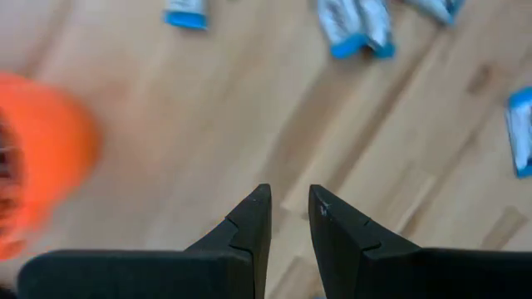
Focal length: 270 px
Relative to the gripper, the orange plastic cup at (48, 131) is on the left.
